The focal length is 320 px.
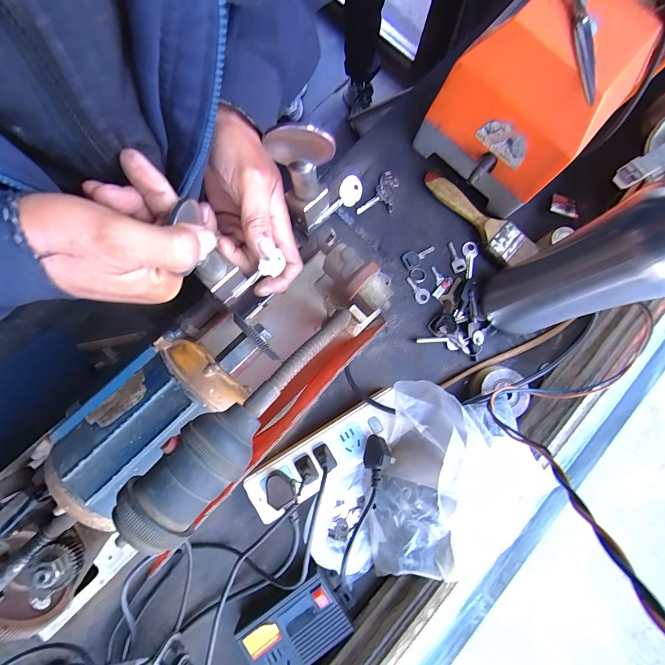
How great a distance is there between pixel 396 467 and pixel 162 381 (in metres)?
0.248

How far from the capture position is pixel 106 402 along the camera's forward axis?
0.758 feet

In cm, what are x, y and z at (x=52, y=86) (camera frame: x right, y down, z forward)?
(-12.1, -10.7, 14.0)

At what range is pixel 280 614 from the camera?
32.5 centimetres

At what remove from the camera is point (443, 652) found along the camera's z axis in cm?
26.8

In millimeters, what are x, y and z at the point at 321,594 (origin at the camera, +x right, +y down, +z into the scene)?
(-11, 263, 325)

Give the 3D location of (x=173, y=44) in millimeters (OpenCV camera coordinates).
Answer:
(-73, -132, 149)

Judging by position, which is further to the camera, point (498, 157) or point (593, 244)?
point (498, 157)

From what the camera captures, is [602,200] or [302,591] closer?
[302,591]

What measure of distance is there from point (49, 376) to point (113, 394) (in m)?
0.776

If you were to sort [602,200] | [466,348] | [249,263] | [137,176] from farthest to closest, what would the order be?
[602,200]
[466,348]
[249,263]
[137,176]

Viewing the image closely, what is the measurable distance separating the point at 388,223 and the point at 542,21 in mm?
323

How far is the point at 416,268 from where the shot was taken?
41.7 cm

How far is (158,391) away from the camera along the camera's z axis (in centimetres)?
22.1

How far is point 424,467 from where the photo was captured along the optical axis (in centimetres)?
33.7

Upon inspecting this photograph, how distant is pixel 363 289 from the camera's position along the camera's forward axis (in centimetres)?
28.0

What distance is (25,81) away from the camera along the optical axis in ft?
0.448

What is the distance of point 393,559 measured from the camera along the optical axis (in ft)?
1.054

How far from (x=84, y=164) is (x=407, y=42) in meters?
1.558

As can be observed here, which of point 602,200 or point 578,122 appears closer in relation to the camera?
point 578,122

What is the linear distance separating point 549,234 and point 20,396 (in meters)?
1.108

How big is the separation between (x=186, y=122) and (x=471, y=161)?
342mm

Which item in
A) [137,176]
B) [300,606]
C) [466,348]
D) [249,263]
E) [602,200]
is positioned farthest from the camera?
[602,200]
